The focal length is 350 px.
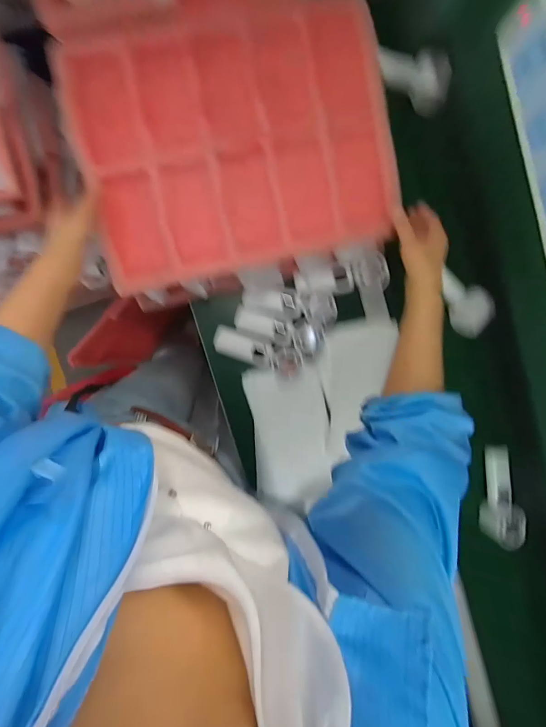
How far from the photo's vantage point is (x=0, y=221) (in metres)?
0.55

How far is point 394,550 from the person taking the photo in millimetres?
310

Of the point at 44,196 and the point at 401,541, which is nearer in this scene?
the point at 401,541

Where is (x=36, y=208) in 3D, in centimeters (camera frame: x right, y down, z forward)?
(-38.1, -25.1, 55.7)

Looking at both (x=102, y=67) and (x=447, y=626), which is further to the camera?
(x=102, y=67)

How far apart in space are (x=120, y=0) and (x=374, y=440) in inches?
24.30

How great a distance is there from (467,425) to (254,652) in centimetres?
31.4

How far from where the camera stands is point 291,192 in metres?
0.50

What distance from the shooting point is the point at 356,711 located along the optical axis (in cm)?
20.9

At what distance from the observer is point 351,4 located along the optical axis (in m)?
0.44

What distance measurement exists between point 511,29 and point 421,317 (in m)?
0.28

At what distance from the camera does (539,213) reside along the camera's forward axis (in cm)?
24.6

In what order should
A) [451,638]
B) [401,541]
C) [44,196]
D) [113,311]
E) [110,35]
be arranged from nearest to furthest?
[451,638] < [401,541] < [110,35] < [44,196] < [113,311]

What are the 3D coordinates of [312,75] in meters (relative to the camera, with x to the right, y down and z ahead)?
(0.056, -0.402, 0.467)

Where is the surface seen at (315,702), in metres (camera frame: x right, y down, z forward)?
(0.022, 0.176, 0.199)

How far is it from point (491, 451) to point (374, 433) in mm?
424

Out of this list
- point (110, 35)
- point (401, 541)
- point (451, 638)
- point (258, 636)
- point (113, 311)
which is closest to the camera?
point (258, 636)

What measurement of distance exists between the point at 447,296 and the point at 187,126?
1.692 ft

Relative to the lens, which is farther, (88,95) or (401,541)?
(88,95)

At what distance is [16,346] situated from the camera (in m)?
0.37

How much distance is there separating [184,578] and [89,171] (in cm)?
49.9

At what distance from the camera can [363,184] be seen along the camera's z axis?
0.50 meters

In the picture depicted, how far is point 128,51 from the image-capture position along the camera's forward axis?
17.14 inches
